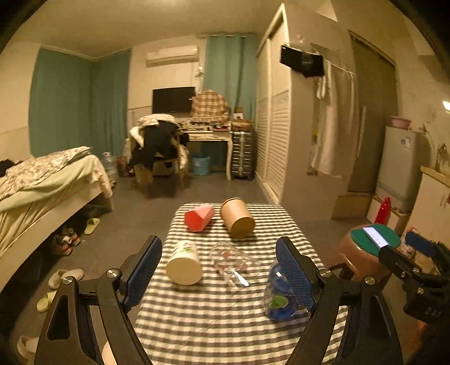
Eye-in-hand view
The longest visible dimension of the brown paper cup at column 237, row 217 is 11.7cm.
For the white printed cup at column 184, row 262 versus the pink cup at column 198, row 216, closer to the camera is the white printed cup.
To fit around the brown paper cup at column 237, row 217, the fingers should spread 7.6cm.
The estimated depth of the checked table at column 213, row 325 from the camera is 22.2cm.
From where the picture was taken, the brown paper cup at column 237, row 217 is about 43.8cm away.
